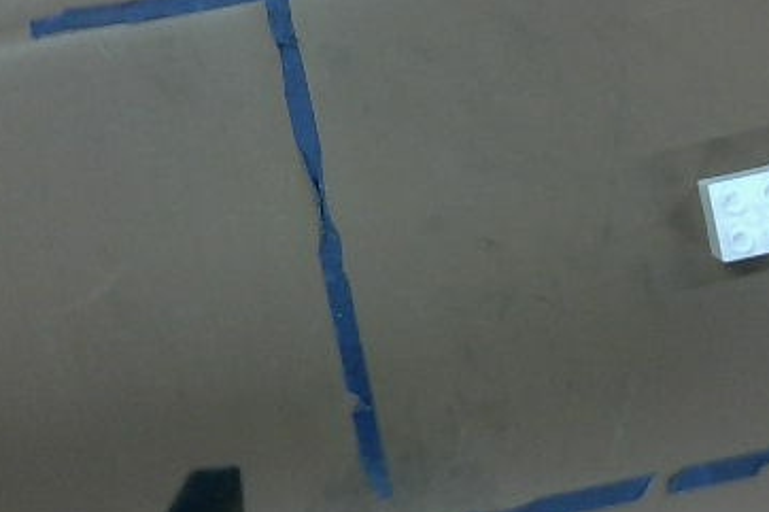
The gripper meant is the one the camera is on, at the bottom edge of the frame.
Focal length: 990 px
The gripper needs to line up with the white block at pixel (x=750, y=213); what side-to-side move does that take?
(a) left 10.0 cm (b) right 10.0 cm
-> (b) right 10.0 cm
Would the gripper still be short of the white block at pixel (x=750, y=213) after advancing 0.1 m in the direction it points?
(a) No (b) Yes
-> (b) Yes
